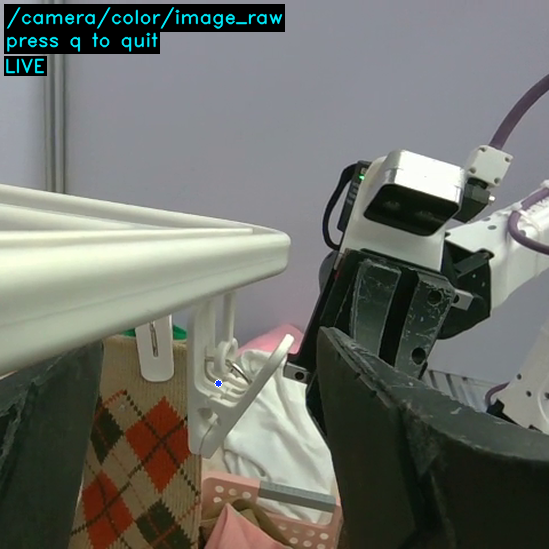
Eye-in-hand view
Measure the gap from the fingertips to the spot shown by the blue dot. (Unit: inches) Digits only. 0.6
